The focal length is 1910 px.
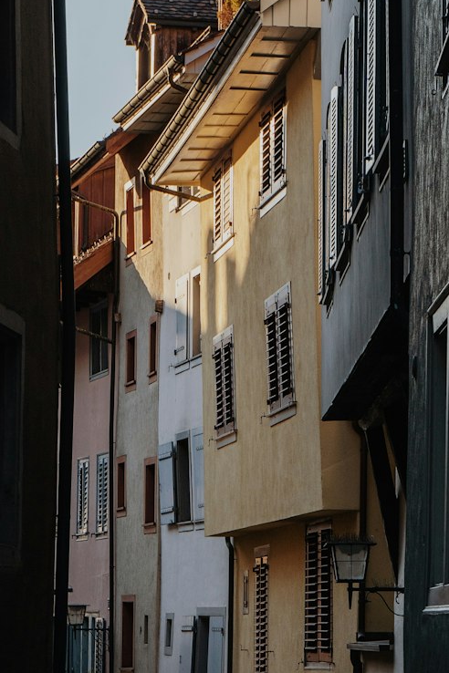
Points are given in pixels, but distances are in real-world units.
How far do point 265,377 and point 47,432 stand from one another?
960 cm

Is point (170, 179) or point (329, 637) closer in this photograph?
point (329, 637)

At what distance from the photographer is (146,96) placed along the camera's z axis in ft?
123

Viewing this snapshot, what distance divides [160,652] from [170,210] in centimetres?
852

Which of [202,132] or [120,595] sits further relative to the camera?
[120,595]

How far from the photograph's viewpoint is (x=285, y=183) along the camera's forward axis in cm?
2511

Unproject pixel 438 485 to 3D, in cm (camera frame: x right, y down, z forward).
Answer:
(114, 79, 1010)

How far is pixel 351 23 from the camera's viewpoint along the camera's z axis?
15.9m

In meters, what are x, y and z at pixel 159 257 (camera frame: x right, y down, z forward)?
(-1.31, -1.57, 38.35)

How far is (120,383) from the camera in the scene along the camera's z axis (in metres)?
40.9

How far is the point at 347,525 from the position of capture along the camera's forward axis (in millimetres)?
23160

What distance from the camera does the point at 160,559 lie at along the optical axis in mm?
36874

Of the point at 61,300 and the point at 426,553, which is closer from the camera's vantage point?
the point at 426,553

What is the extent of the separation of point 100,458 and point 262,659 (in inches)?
542

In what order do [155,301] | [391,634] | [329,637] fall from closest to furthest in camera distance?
[391,634], [329,637], [155,301]

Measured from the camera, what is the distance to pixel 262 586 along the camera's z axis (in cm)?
2917

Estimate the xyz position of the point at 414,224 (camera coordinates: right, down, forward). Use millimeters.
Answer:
(1145, -670, 11568)

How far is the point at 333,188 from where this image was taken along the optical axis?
57.2ft

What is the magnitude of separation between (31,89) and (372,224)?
12.4ft

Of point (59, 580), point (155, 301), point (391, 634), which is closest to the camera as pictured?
point (59, 580)

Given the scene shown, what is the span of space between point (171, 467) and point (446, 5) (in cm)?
2621

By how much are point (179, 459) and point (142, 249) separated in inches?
239

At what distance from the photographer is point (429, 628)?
10.0 meters
